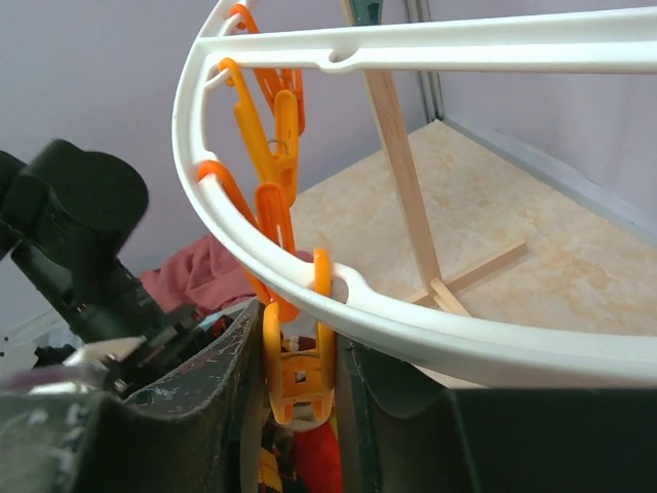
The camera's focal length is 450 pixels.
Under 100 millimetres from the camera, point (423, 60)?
No

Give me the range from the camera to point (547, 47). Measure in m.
Around 0.115 metres

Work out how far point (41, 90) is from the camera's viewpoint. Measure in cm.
Around 64.8 centimetres

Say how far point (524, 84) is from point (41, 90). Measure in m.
Around 0.726 metres

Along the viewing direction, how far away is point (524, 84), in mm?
Around 676 millimetres

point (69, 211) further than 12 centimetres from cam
Yes

